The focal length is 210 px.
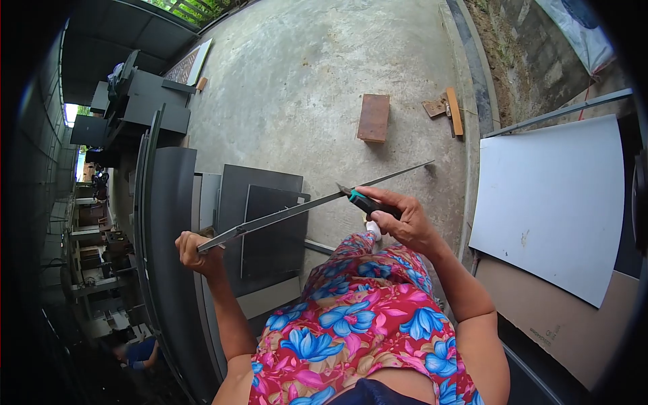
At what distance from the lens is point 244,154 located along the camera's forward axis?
5.026ft

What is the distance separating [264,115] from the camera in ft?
4.86

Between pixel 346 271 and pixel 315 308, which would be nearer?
pixel 315 308

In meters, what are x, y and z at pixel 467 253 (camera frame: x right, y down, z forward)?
(0.732, 0.267, 0.923)

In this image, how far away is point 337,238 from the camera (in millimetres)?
1366

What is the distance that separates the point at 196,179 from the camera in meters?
0.78

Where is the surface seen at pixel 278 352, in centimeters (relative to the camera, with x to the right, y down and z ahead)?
(-6.4, 18.3, 20.4)

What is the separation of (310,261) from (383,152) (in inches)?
33.36

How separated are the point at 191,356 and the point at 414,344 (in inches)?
47.23

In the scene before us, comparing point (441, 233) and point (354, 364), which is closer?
point (354, 364)

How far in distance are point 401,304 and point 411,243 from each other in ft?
0.28

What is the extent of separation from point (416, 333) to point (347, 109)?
131.6 centimetres

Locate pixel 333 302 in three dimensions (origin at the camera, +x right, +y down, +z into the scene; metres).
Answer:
(0.004, 0.141, 0.274)

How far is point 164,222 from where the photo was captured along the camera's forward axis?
0.67 metres

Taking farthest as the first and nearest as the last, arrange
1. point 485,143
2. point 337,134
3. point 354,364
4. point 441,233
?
point 337,134 > point 441,233 > point 485,143 > point 354,364

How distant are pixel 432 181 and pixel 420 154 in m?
0.17

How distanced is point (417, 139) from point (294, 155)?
0.82 meters

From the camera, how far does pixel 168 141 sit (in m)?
1.77

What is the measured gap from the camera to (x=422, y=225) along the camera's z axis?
0.27 meters

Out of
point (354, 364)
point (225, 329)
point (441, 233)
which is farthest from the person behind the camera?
point (441, 233)

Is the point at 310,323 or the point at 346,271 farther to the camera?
the point at 346,271

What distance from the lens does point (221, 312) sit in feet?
1.04

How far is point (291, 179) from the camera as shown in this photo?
4.338 feet
